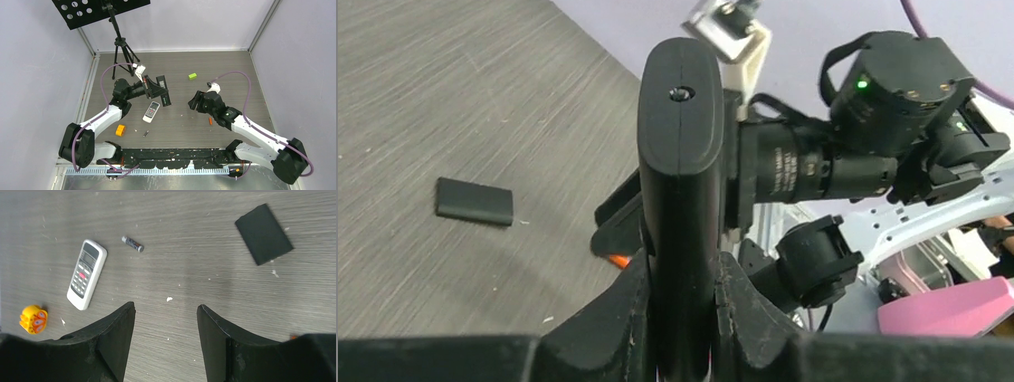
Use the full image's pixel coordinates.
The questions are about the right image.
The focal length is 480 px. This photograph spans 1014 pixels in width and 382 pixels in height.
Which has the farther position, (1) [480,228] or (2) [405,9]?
(2) [405,9]

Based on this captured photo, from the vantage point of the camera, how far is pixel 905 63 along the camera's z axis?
267mm

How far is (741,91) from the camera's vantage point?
11.57 inches

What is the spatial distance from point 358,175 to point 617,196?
20.1 cm

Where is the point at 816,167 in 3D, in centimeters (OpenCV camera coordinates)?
(9.2, -1.5, 31.2)

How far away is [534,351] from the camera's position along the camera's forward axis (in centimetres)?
3.5

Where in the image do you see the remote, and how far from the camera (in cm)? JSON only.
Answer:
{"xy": [680, 153], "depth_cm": 7.6}

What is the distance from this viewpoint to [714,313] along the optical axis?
96 mm

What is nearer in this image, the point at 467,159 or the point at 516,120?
the point at 467,159

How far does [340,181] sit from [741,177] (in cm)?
29.7

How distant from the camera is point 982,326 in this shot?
71.6 centimetres

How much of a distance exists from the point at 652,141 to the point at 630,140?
0.576m

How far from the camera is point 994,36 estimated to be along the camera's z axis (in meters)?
0.662

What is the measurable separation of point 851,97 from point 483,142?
35.0cm

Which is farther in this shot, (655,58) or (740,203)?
(740,203)

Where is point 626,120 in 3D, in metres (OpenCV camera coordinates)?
(-0.067, -0.097, 0.668)

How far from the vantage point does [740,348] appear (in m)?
0.071

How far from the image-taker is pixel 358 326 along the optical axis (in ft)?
1.031
